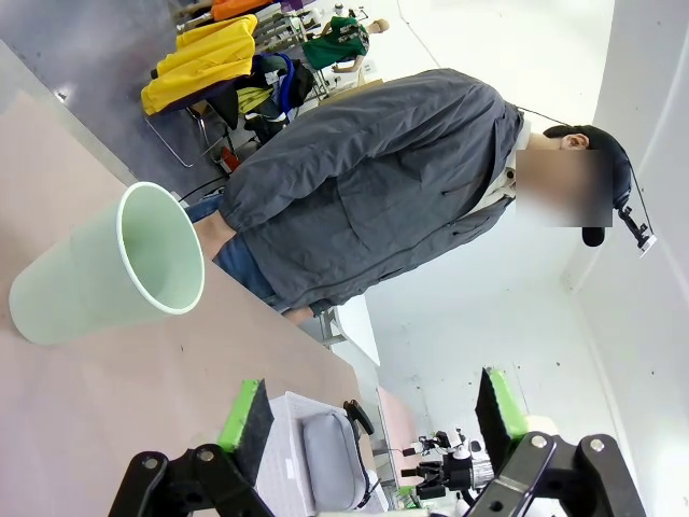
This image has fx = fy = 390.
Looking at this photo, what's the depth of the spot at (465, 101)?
24.8 inches
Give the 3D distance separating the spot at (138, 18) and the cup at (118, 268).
103.3 inches
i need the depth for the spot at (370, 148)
24.8 inches
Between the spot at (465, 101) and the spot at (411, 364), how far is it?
124.7 inches
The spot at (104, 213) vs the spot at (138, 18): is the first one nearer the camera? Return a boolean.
true
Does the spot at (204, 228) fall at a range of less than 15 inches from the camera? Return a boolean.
false
